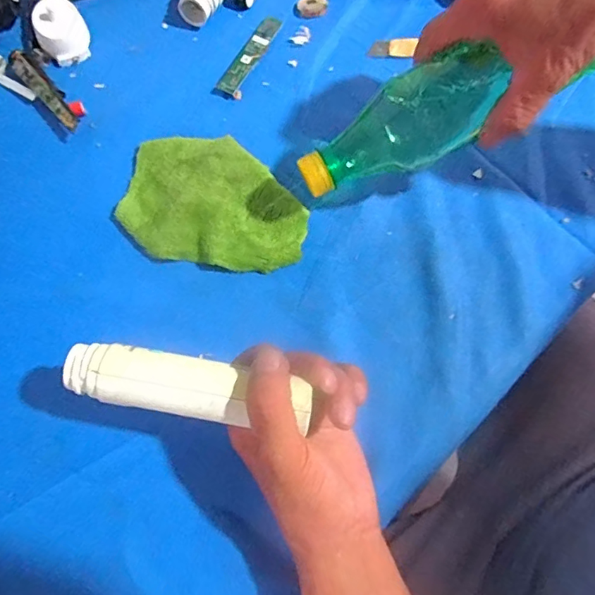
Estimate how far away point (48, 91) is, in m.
0.421
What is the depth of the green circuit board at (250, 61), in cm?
44.2
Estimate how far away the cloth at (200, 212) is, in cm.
38.2
